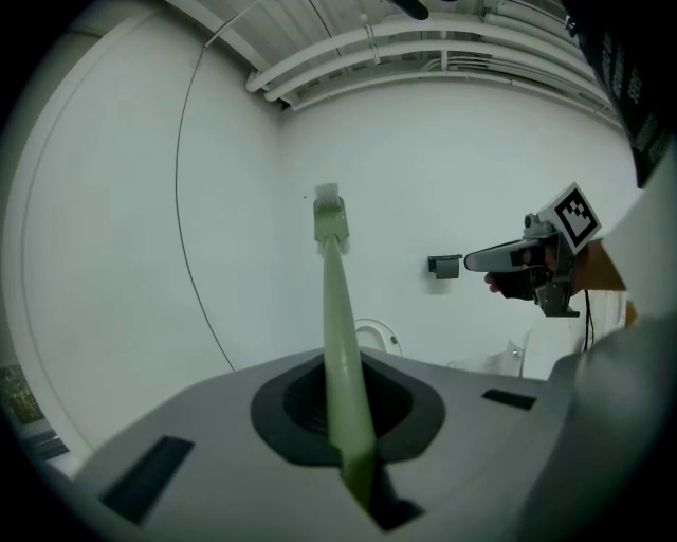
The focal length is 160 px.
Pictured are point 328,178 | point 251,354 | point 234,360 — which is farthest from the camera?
point 328,178

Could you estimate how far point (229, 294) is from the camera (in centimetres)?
71.5

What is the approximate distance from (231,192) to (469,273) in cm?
144.9

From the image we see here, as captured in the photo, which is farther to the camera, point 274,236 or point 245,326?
point 274,236

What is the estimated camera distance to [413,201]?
0.858 metres

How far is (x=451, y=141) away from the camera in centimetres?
72.0

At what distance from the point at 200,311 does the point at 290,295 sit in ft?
2.194

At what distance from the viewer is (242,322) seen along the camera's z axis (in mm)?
772

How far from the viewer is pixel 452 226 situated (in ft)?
2.620

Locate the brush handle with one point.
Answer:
(341,329)

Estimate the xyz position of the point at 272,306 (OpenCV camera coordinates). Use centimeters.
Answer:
(-44.7, 23.3, 100.1)

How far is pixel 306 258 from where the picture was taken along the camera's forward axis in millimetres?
1147

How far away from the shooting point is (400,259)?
0.921m

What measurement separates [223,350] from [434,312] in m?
1.185

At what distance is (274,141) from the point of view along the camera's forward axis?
3.483ft

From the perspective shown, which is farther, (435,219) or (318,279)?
(318,279)

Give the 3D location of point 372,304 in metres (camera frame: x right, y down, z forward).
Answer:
(0.214, 0.212, 1.003)

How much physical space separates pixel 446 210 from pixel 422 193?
0.574 ft
